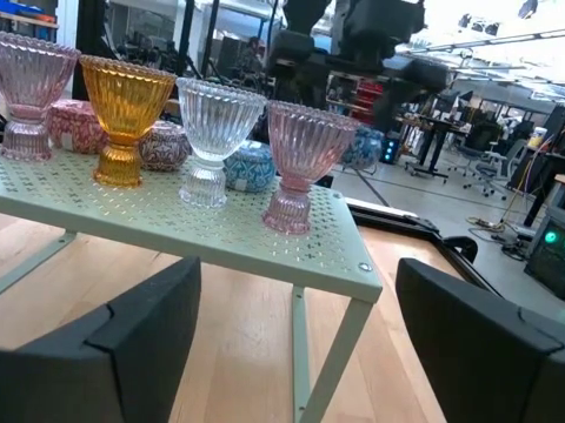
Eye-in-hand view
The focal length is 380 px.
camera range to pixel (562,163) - 11.3 ft
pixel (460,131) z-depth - 14.0 ft
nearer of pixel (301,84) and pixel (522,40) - Pixel (301,84)
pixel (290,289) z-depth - 1.6 ft
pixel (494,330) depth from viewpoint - 0.2 ft
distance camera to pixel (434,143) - 15.5 ft
